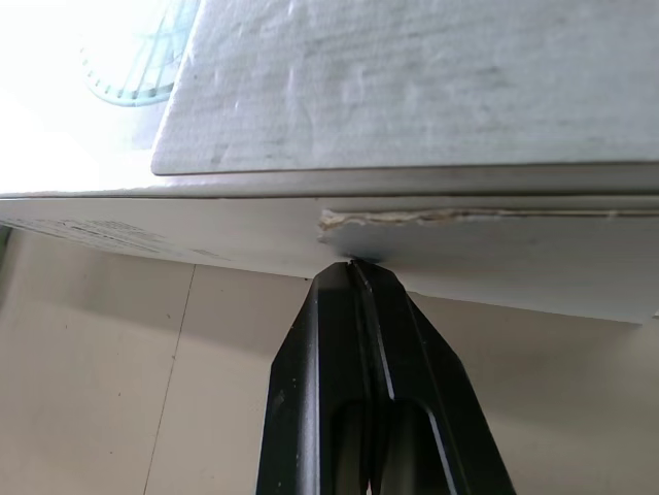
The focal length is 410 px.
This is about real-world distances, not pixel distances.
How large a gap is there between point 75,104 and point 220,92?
0.071 m

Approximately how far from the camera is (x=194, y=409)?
16.8 centimetres

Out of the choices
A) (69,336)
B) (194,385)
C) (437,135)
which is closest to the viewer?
(437,135)

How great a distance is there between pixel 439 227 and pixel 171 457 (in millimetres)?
164

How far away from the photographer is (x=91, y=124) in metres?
0.106

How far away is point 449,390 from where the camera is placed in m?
0.060

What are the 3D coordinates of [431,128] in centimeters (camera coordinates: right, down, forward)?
(1.3, -1.5, 5.2)

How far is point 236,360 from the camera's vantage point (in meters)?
0.163

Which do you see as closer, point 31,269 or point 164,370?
point 164,370

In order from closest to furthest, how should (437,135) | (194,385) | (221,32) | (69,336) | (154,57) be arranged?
1. (437,135)
2. (221,32)
3. (154,57)
4. (194,385)
5. (69,336)

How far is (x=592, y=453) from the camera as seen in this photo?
9.6 cm

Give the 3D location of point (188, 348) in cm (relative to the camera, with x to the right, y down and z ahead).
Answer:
(-6.4, 4.7, 17.9)

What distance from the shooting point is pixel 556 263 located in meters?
0.067

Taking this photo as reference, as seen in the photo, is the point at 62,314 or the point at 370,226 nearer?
the point at 370,226

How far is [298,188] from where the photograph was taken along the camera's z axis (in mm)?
60

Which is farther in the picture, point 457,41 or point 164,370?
point 164,370

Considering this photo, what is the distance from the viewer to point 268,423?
59mm

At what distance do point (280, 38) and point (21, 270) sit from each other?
0.311 meters

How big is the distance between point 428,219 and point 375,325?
2.0cm

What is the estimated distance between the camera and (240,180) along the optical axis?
65 mm

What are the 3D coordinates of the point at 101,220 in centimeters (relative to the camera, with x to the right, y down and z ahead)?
(-7.1, -0.7, 12.2)

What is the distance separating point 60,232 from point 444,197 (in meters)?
0.168
